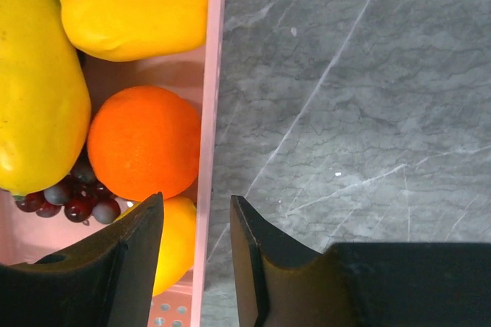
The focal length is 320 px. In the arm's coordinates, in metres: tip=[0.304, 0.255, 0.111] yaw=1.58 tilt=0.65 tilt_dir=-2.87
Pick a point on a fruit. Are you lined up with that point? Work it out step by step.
Fruit: at (25, 90)
Going straight down, the gripper lands at: (204, 189)
Gap right in the image ≈ -0.093 m
Gap up in the image ≈ 0.051 m
Image right, in the arm's axes = (cos(yaw), sin(yaw)) = (cos(1.58), sin(1.58)) = (-0.009, 1.000)
Image up, in the arm's axes = (-sin(yaw), cos(yaw)) = (-1.000, -0.009)
Move = gap right × image right + gap up × image up = -0.093 × (-0.009, 1.000) + 0.051 × (-1.000, -0.009) = (-0.050, -0.093) m
Target = tip + move = (0.304, 0.255) + (-0.050, -0.093) = (0.254, 0.162) m
Distance to move = √((-0.050)² + (-0.093)²) = 0.106 m
Lined up (within 0.02 m)? 0.106 ≥ 0.02, so no
